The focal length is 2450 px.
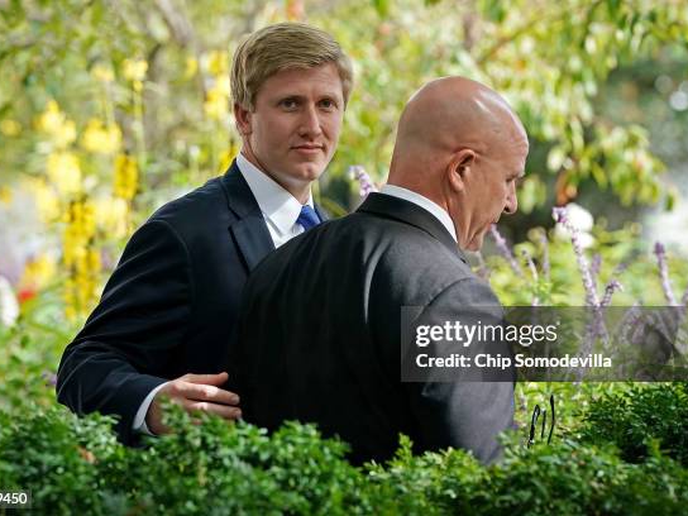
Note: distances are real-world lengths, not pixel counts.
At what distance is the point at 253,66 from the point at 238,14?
12009 mm

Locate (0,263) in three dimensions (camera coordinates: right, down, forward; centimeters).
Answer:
(-511, 8, 3647)

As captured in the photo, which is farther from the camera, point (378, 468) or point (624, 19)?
point (624, 19)

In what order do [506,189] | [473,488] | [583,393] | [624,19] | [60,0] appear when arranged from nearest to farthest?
1. [473,488]
2. [506,189]
3. [583,393]
4. [624,19]
5. [60,0]

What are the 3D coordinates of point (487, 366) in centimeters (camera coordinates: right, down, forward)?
(28, 21, 482)

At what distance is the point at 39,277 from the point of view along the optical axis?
1790cm

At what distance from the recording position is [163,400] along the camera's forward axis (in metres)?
4.18

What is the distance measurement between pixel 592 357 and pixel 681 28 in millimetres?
4804

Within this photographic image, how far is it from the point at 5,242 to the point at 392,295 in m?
35.4

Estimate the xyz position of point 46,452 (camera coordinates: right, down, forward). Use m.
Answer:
(-0.52, 0.34, 4.26)

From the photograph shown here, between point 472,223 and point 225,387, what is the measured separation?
0.70m

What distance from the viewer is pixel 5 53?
12273 millimetres

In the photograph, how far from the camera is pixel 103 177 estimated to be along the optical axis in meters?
17.6

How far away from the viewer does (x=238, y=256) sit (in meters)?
6.23

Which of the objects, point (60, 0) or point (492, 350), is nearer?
point (492, 350)

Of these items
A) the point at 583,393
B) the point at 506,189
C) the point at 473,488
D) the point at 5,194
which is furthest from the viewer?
the point at 5,194

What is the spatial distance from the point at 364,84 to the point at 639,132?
1704 mm

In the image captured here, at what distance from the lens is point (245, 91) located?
21.4 feet

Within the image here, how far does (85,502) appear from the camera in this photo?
13.4 feet

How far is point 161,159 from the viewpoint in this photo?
14815 millimetres

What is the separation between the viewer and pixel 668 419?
215 inches

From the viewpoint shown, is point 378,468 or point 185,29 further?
point 185,29

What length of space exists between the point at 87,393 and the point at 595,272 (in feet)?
9.35
